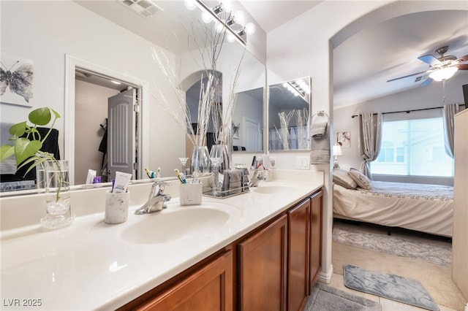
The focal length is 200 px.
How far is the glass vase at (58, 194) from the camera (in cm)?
68.5
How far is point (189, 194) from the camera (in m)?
0.98
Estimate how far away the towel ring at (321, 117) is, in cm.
172.6
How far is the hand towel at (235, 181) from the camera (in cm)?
130.5
